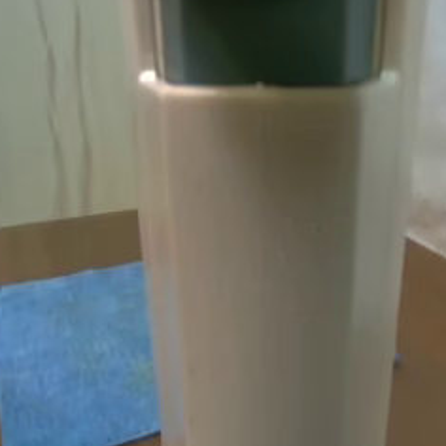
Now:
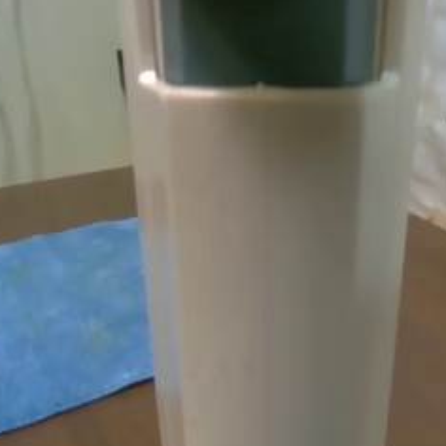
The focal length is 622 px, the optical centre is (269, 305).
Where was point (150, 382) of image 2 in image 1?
hidden
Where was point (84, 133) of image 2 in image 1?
[133, 165]
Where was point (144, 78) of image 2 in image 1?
on the gripper
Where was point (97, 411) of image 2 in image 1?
out of view
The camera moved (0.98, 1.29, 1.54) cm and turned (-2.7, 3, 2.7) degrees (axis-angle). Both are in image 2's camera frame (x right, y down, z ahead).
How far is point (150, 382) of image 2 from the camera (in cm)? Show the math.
Match in image 1: hidden, so can't triangulate
Depth by eye ≈ 43.3 cm
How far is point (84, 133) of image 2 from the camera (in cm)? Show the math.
Match in image 1: (133, 165)
Lens distortion: small
With the camera's turn undone = (133, 165) rotated by (2.7, -3, -2.7) degrees = (89, 139)
Disparity in y = 139 − 133 = 6 px, too small to triangulate
Depth by eye ≈ 160.9 cm
